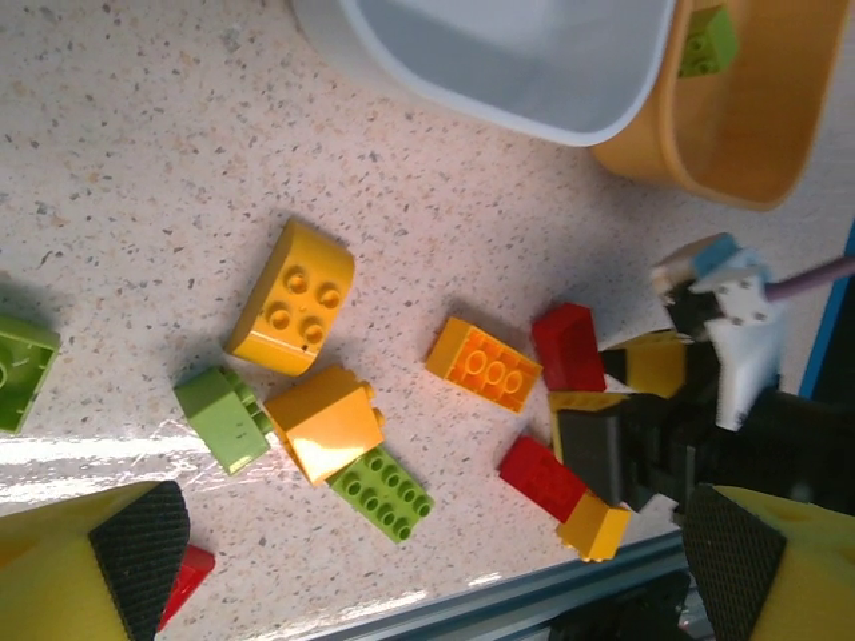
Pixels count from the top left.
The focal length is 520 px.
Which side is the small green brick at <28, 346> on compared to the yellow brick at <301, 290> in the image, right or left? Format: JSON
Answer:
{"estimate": "left"}
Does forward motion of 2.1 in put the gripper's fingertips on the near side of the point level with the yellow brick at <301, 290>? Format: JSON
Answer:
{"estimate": true}
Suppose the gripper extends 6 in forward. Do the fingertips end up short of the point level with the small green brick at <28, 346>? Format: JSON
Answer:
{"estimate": false}
